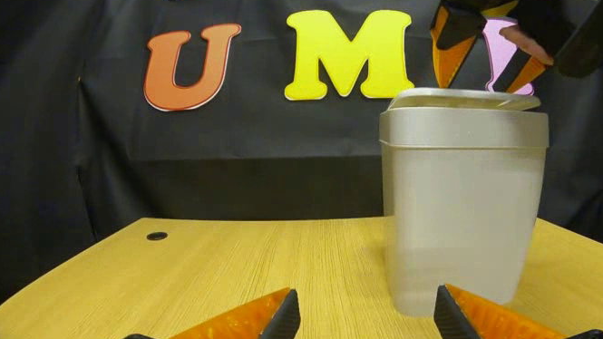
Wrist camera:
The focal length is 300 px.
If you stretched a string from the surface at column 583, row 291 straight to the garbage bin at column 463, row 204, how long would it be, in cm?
27.7
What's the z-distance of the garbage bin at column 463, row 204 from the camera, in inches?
10.0
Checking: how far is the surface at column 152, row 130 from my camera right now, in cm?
72.3
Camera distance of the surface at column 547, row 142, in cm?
22.5
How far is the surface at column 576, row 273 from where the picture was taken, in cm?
27.4
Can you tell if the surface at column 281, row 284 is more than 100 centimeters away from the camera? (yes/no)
No
